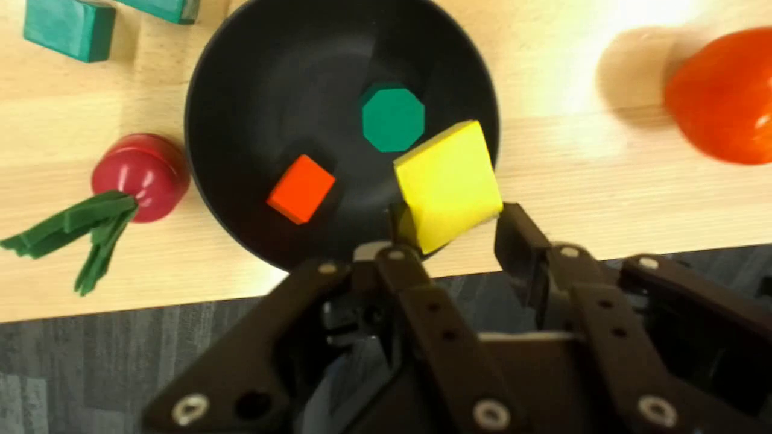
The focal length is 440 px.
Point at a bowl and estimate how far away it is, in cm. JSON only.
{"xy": [241, 97], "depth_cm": 26.6}
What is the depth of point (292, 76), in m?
0.286
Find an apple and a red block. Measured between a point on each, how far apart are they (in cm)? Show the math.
Apple: at (727, 97), depth ~ 24.8 cm
Red block: at (301, 188), depth ~ 28.8 cm
Difference across the image ~ 25.0 cm
Depth difference = 28.8 - 24.8 = 4.0 cm
Distance = sqrt(difference across the image**2 + depth difference**2) = sqrt(25.0**2 + 4.0**2) = 25.3 cm
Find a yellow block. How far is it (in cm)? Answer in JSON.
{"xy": [449, 187], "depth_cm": 16.1}
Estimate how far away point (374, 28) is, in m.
0.262
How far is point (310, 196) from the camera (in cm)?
29.1
